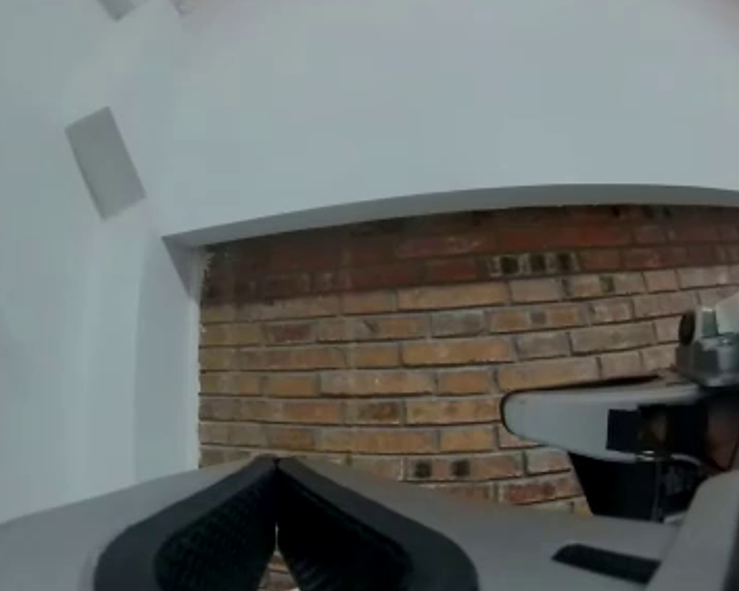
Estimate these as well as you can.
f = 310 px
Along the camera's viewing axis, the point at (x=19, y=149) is 322 mm out.
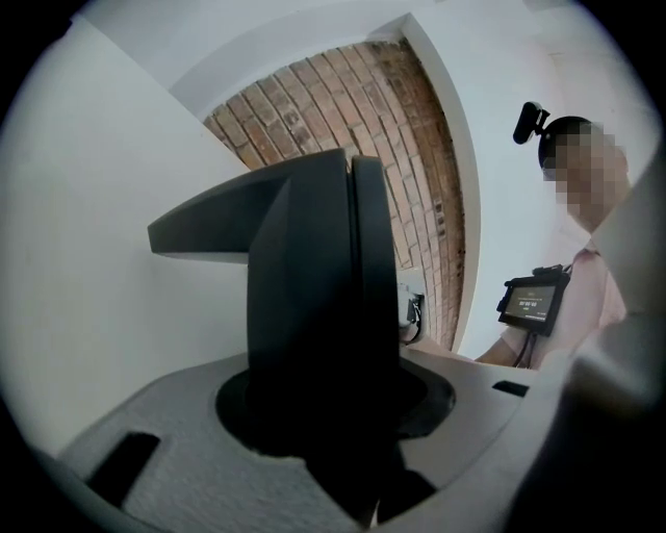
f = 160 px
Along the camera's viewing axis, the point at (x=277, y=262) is 83 mm out.
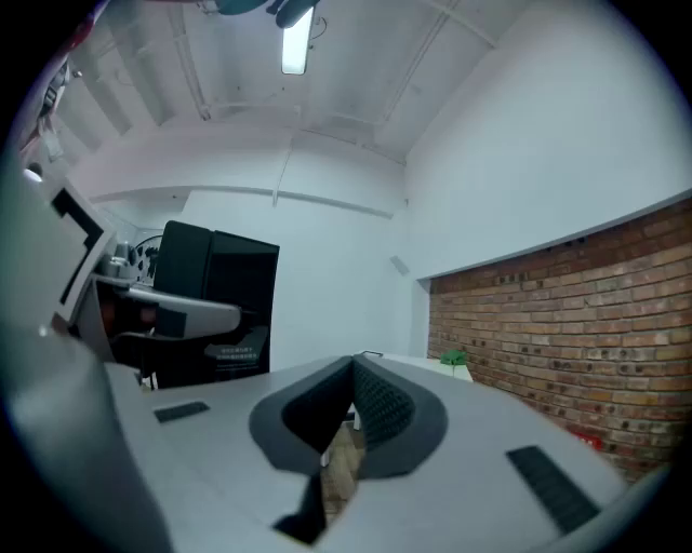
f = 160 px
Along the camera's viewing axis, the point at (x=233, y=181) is 1312 mm out.
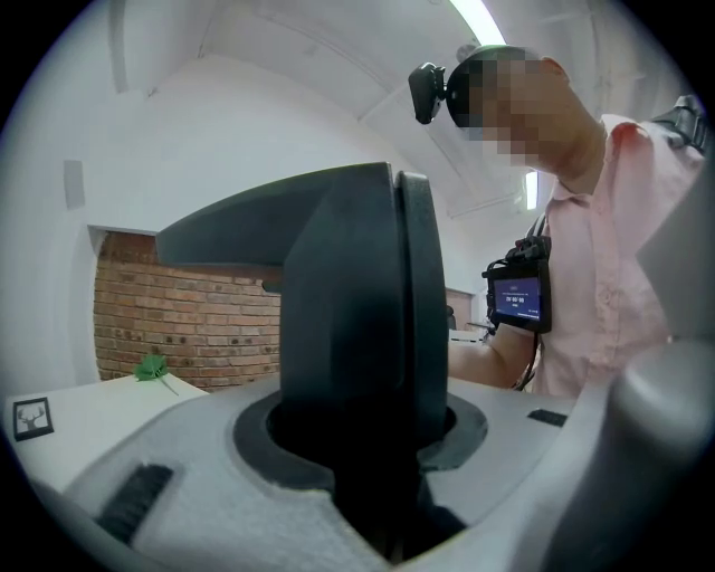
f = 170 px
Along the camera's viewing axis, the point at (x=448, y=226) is 2680 mm out.
